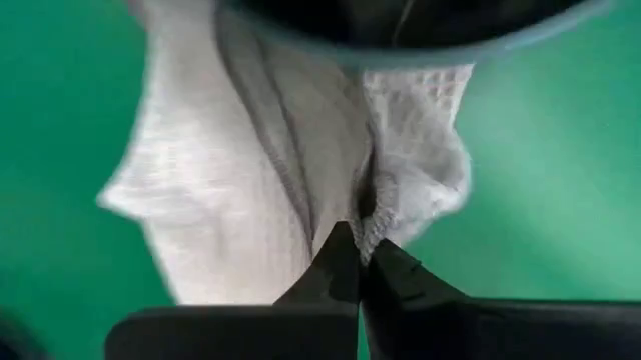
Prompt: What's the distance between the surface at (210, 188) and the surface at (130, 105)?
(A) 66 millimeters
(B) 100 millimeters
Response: A

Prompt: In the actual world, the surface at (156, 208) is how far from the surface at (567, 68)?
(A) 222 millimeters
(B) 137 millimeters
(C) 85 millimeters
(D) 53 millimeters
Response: A

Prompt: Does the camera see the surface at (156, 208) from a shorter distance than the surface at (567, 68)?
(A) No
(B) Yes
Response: A

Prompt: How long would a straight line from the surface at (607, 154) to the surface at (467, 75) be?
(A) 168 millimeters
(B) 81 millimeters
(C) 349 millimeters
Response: B

